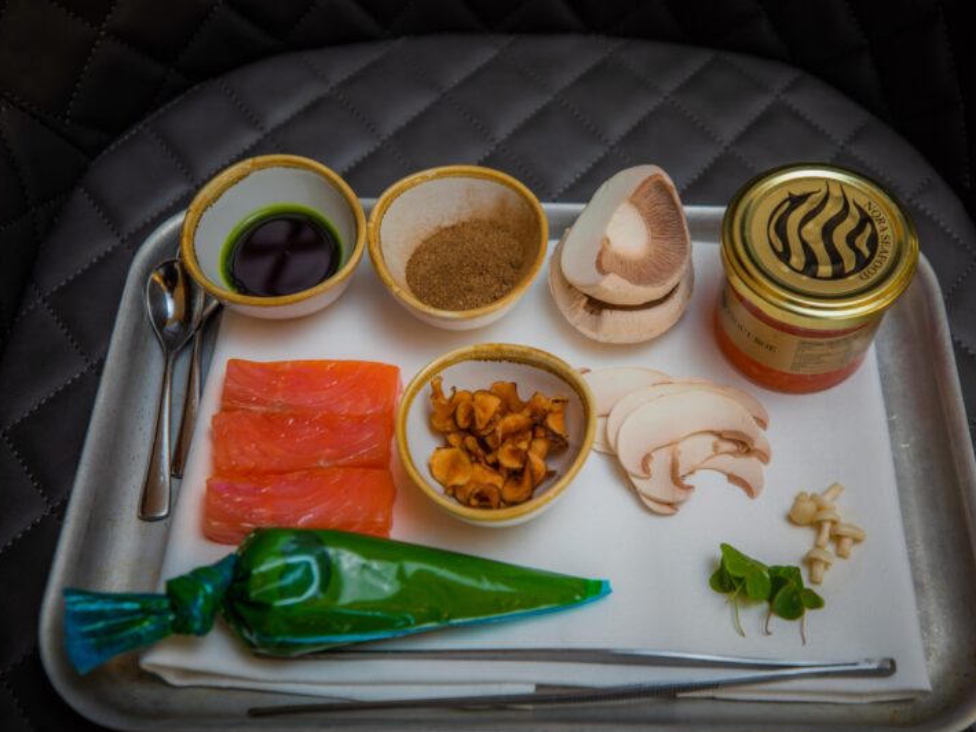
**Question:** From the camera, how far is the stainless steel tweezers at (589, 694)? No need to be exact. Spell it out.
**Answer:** Forty-four centimetres

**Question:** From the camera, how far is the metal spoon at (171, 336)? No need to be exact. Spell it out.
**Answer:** Fifty centimetres

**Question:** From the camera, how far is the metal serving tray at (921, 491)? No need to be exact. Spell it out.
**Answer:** Forty-eight centimetres

